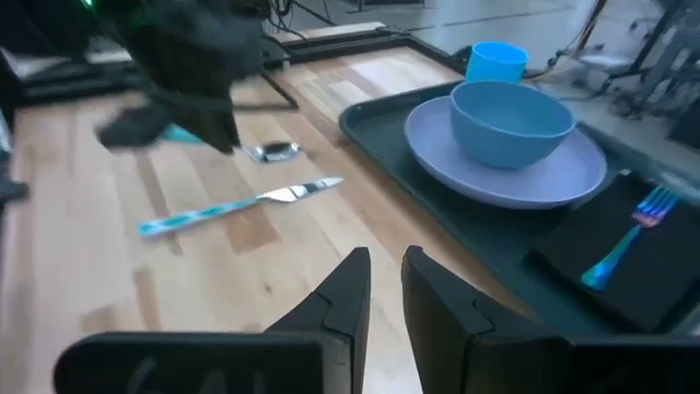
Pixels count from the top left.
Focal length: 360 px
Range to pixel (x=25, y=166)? 42.0 centimeters
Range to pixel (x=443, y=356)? 7.0 centimeters
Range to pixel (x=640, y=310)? 31.3 centimeters
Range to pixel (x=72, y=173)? 41.7 centimeters
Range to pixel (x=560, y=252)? 35.5 centimeters
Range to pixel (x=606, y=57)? 315.5 centimeters
